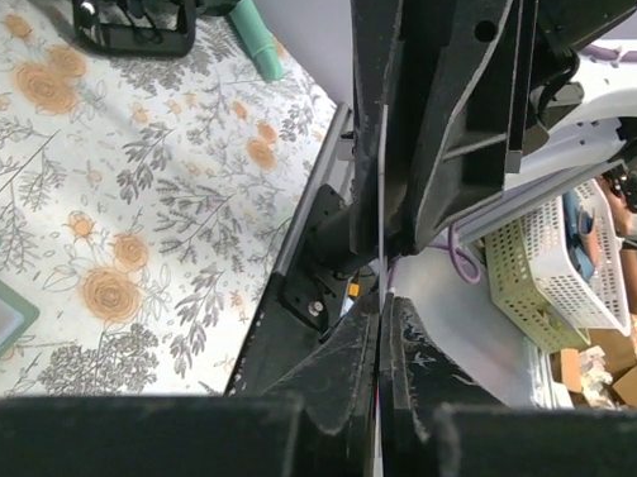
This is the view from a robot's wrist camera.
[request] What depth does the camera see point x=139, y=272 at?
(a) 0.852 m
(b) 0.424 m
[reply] b
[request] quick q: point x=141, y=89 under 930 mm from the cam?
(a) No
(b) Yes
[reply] b
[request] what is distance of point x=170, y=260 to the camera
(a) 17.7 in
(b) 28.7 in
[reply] a
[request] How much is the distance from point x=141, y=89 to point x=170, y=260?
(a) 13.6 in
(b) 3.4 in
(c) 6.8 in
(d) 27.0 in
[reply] c
